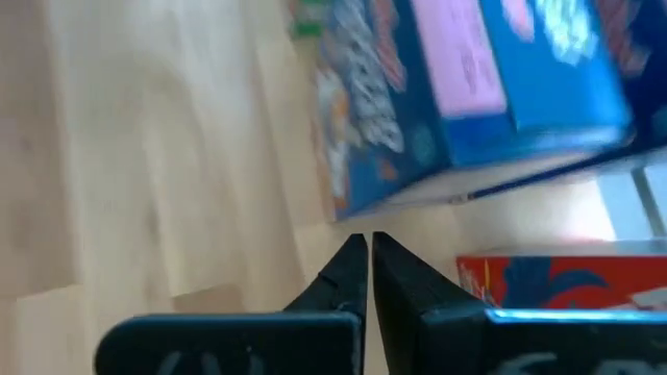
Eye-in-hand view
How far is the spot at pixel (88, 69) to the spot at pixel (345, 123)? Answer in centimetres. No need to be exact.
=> 19
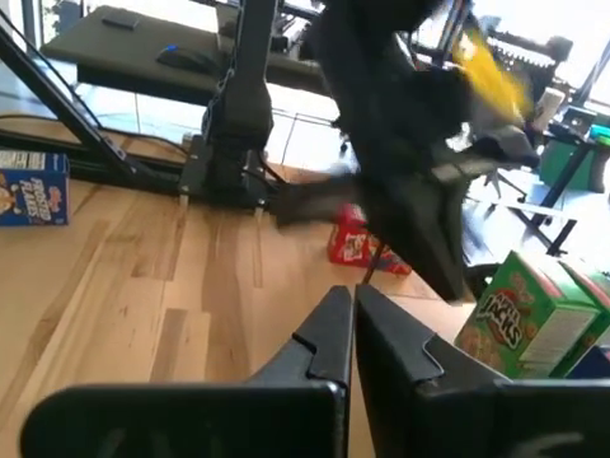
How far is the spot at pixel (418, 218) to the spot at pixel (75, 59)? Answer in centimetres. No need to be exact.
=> 84
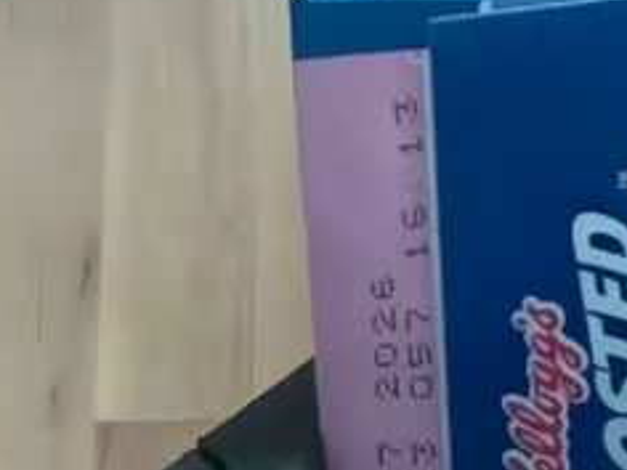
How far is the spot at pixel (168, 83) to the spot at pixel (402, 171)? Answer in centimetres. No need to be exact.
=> 20
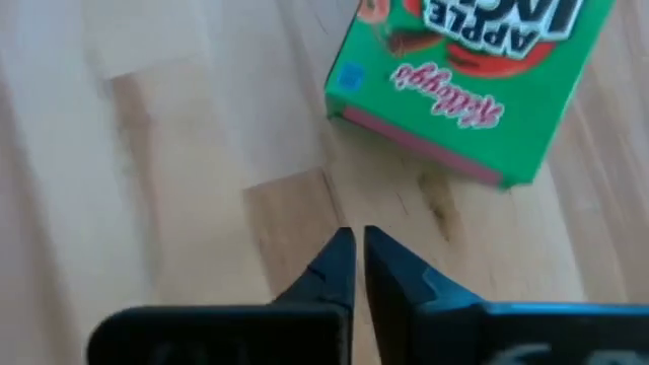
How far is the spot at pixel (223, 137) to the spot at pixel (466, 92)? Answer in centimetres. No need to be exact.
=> 10
